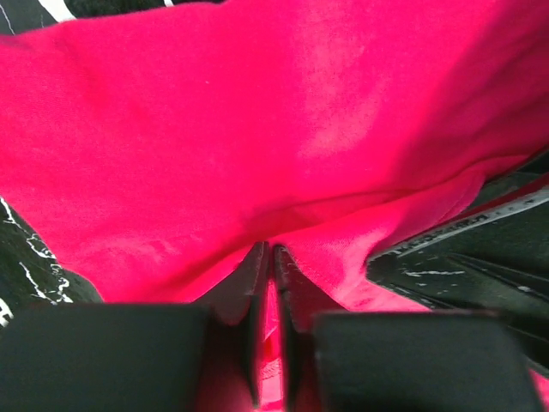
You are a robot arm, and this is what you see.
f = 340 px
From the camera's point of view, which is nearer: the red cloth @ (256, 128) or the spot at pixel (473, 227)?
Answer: Pretty sure it's the spot at pixel (473, 227).
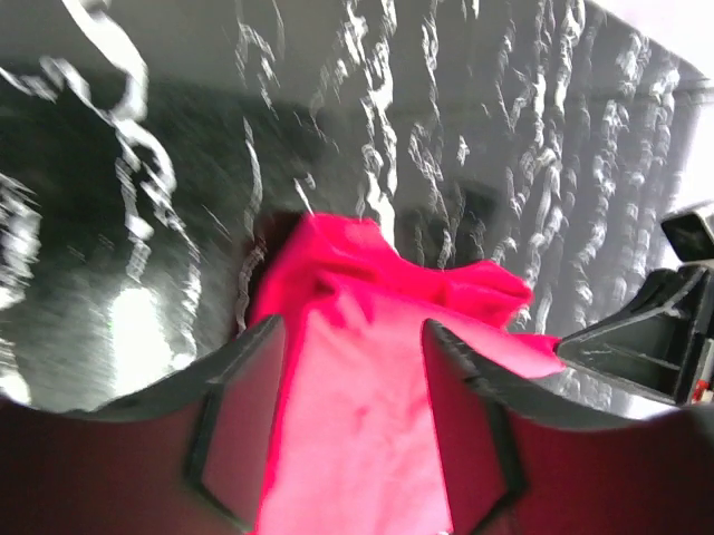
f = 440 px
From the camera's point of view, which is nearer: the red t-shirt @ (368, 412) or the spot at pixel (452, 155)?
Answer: Pretty sure it's the red t-shirt @ (368, 412).
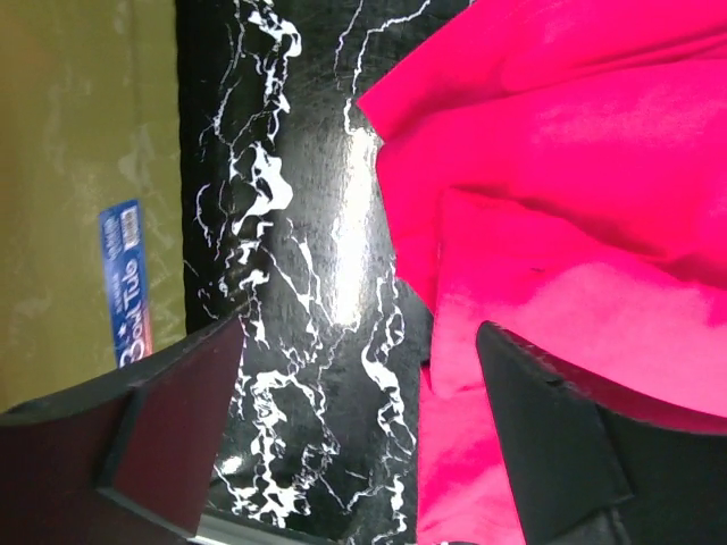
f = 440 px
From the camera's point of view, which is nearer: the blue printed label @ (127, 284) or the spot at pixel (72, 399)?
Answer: Pretty sure it's the spot at pixel (72, 399).
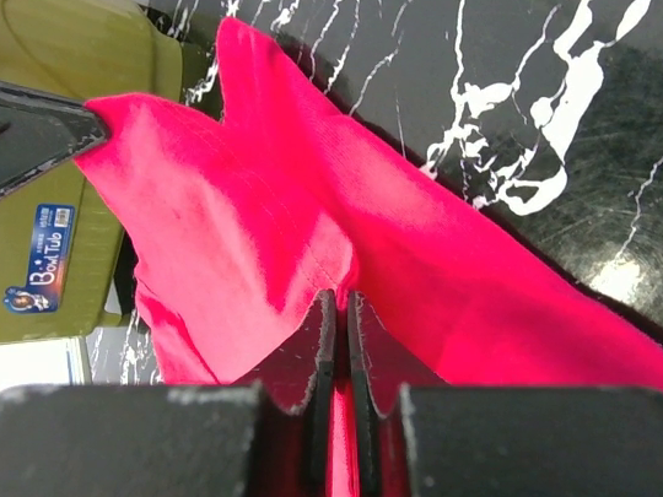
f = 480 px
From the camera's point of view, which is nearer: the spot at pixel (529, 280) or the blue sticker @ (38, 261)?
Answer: Pretty sure it's the spot at pixel (529, 280).
